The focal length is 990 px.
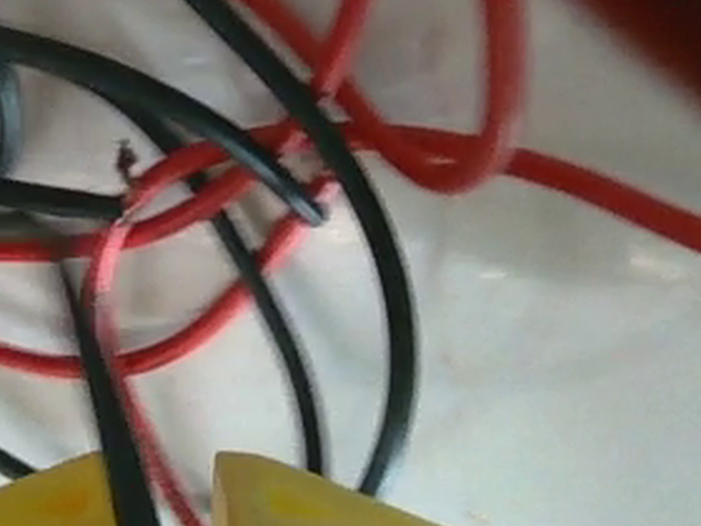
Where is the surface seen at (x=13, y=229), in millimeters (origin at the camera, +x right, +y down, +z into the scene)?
(-45, -4, 127)

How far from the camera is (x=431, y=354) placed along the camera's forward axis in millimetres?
126

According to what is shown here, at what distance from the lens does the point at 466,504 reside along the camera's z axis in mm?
136

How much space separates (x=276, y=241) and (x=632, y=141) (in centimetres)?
4.2

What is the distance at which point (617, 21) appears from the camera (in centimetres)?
10.2

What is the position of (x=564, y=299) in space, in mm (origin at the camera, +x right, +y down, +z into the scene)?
(24, 4, 118)

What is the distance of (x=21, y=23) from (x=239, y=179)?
0.033m

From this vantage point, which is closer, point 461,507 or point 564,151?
point 564,151

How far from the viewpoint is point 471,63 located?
0.107m

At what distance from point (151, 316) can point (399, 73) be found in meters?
0.049

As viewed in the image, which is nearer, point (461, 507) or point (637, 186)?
point (637, 186)

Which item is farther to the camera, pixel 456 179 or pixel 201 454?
pixel 201 454

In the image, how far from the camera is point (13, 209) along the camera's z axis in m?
0.125

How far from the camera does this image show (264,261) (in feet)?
0.404

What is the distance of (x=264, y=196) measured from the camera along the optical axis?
11.9 cm

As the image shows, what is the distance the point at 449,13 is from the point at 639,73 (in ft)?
0.065

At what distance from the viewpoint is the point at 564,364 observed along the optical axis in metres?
0.123
